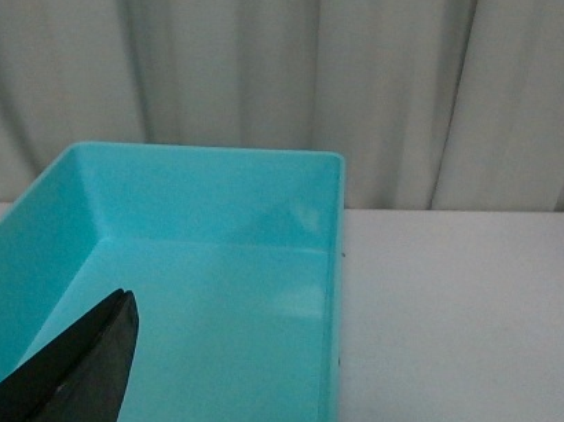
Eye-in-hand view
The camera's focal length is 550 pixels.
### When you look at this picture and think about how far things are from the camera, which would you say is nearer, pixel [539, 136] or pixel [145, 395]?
Pixel [145, 395].

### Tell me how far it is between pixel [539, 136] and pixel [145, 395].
40.8 cm.

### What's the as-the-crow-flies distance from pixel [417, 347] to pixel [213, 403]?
16.0 cm.

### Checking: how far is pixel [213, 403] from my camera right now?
38.4 cm.

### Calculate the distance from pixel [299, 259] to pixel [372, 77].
17.7 cm.

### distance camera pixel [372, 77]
48.2 cm.

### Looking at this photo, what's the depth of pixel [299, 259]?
50.9 cm.

